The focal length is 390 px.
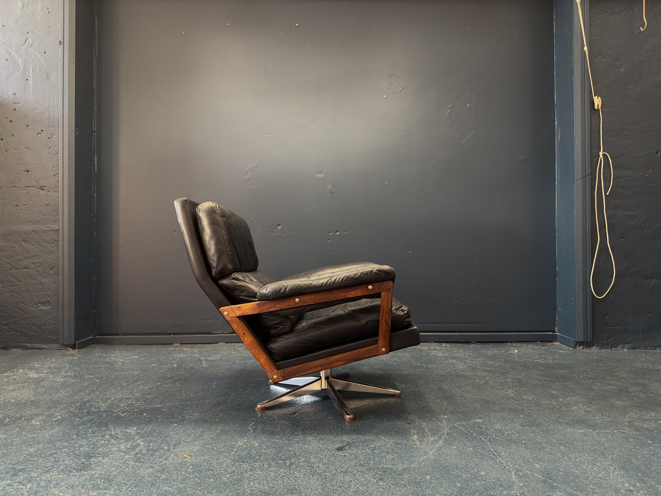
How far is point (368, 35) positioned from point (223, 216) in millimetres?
2300

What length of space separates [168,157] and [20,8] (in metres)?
1.50

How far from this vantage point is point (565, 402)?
1811 millimetres

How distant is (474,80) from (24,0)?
3.53 m

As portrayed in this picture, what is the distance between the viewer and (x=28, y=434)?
1509mm

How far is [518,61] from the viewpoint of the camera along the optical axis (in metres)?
3.16

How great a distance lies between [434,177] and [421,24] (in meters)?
1.26

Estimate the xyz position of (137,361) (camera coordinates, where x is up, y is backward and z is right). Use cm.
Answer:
(-75, -255, -128)

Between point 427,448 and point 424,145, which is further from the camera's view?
point 424,145

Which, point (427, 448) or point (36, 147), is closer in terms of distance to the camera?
point (427, 448)

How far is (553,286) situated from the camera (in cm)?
311

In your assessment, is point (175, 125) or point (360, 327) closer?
point (360, 327)

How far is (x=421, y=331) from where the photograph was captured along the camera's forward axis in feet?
10.2

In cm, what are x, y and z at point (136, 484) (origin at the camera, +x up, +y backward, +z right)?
(-73, -119, -60)

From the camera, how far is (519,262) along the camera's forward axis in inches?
123

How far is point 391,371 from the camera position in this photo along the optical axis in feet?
7.57

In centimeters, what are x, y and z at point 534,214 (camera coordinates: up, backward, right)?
(27, -312, 165)

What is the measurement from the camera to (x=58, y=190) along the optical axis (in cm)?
288

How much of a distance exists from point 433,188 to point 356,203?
0.64 m

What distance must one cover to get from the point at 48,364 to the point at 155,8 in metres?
2.80

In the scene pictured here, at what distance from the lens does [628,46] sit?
2.88 m
